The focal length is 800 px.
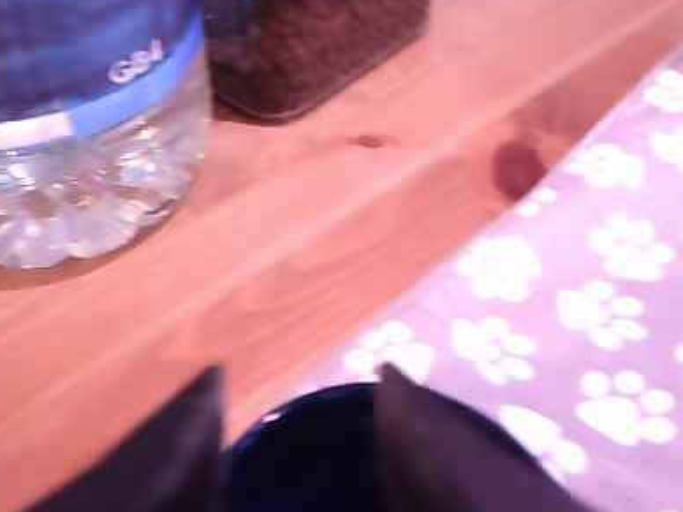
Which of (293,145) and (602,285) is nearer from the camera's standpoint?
(602,285)

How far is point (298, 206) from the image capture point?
1.195 feet

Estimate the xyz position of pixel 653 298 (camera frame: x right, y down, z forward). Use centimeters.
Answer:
(12.0, 1.6, 32.8)

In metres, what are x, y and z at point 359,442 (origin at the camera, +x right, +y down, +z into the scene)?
(0.004, 0.046, 0.202)

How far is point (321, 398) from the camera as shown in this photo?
0.19 meters

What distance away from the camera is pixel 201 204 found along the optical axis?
363 millimetres

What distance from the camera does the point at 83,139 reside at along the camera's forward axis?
0.939 ft

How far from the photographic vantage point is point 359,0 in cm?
40.3

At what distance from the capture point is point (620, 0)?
1.598ft

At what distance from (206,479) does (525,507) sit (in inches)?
2.00

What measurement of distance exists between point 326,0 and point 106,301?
0.18 metres

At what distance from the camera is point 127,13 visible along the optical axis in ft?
0.87

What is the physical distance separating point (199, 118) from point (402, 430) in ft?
0.83

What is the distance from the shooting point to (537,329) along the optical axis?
1.039 ft

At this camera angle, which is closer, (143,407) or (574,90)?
(143,407)

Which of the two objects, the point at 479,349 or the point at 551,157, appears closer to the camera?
the point at 479,349

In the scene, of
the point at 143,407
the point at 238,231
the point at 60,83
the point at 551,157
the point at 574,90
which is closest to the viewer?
the point at 60,83

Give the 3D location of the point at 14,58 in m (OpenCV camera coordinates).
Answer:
(-0.107, -0.065, 0.250)

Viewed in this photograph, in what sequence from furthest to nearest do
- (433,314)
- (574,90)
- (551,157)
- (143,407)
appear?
1. (574,90)
2. (551,157)
3. (433,314)
4. (143,407)

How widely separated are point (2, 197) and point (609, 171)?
25.8 centimetres

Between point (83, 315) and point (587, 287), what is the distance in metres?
0.20

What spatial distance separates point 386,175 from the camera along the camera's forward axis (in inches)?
14.93

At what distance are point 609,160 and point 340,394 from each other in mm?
230
